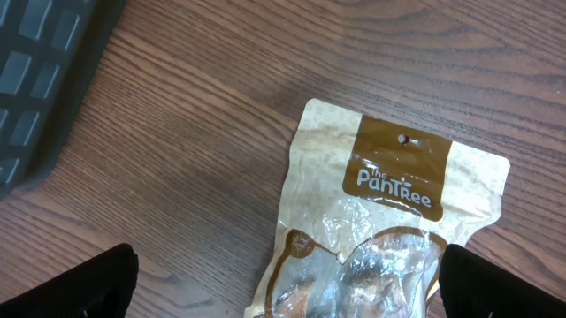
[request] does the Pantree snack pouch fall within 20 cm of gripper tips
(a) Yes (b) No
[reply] (a) Yes
